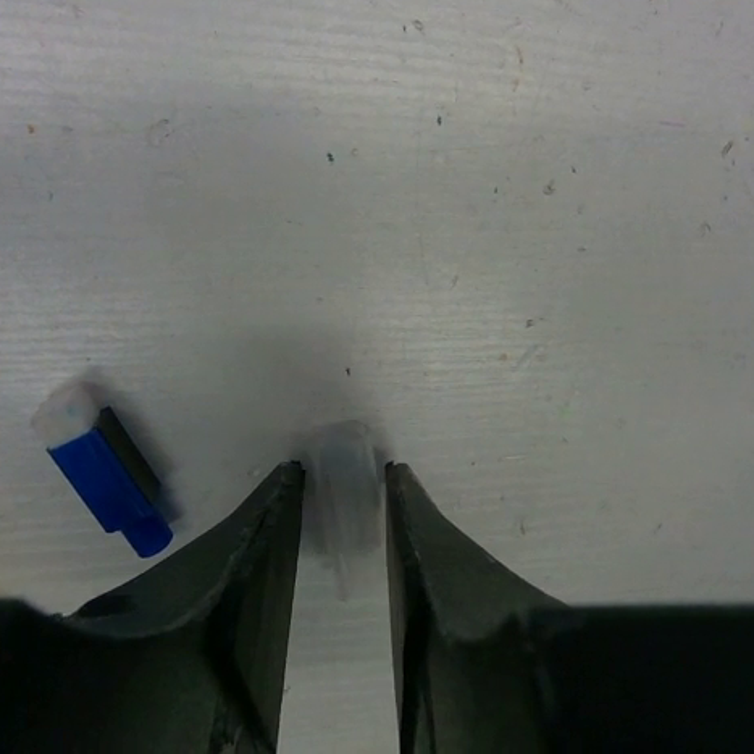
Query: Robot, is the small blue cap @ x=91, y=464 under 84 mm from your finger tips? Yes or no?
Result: Yes
